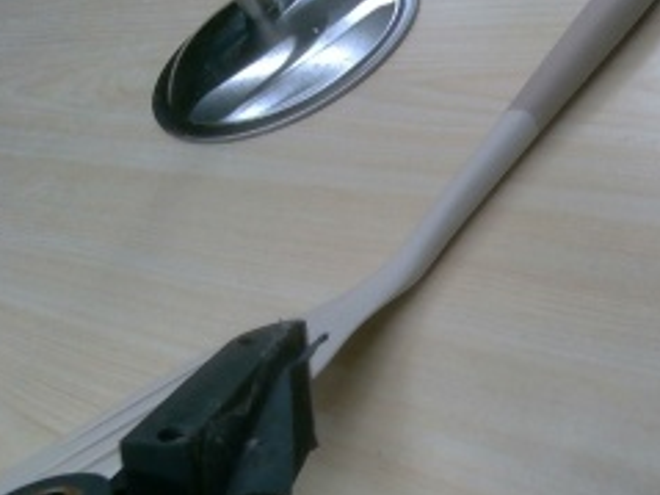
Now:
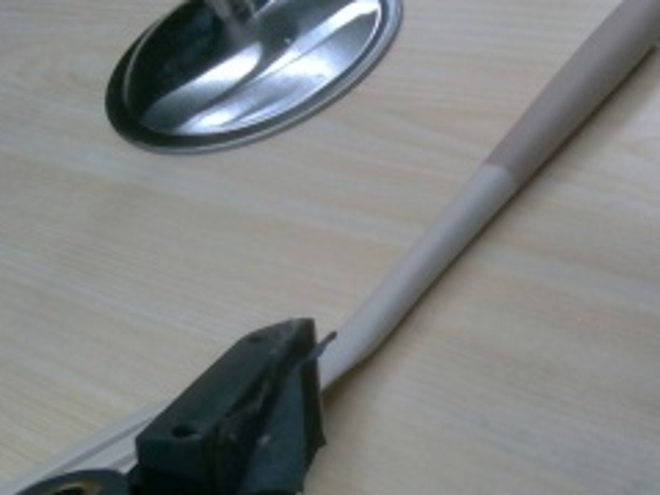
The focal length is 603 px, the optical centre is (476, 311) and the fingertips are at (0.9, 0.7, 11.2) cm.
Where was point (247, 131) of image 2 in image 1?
[283, 114]
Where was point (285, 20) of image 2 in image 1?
[314, 13]
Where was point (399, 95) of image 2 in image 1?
[422, 68]
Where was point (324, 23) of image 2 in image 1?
[349, 14]
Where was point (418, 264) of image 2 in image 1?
[449, 205]
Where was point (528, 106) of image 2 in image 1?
[544, 57]
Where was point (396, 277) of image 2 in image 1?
[429, 219]
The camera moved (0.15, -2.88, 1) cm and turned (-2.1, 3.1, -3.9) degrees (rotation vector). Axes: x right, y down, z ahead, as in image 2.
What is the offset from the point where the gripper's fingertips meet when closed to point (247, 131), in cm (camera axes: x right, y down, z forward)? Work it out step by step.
Same point in image 1: (283, 114)
Lens distortion: small
Corrected for the turn = (283, 114) rotated by (2.1, -3.1, 3.9) degrees = (259, 71)
Disparity in y = 71 - 131 = -60 px
Pixels from centre = 71 - 311 = -240 px
Depth = (focal length * move down - pixels from centre * move ahead) / disparity = (603 * (-2.88) - (-240) * 1) / (-60) = (-1736.64 - (-240)) / (-60) = -1496.64 / (-60) = 24.9 cm
Right of the camera = (x - centre x) * depth / focal length = (247 - 476) * 24.9 / 603 = -9.5 cm
Down from the camera = (y - centre y) * depth / focal length = (131 - 311) * 24.9 / 603 = -7.4 cm
Offset = (right, down, depth) - fingertips = (-9.5, -7.4, 24.9) - (0.9, 0.7, 11.2) = (-10.4, -8.1, 13.7) cm
Between the fingers? no
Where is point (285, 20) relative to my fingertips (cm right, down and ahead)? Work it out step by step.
Same point in image 1: (314, 13)
Lens distortion: small
Corrected for the turn = (314, 13) rotated by (2.1, -3.1, 3.9) degrees = (297, -32)
Disparity in y = -32 - 20 = -52 px
Pixels from centre = -32 - 311 = -343 px
Depth = (focal length * move down - pixels from centre * move ahead) / disparity = (603 * (-2.88) - (-343) * 1) / (-52) = (-1736.64 - (-343)) / (-52) = -1393.64 / (-52) = 26.8 cm
Right of the camera = (x - centre x) * depth / focal length = (285 - 476) * 26.8 / 603 = -8.5 cm
Down from the camera = (y - centre y) * depth / focal length = (20 - 311) * 26.8 / 603 = -12.9 cm
Offset = (right, down, depth) - fingertips = (-8.5, -12.9, 26.8) - (0.9, 0.7, 11.2) = (-9.4, -13.6, 15.6) cm
Between the fingers? no
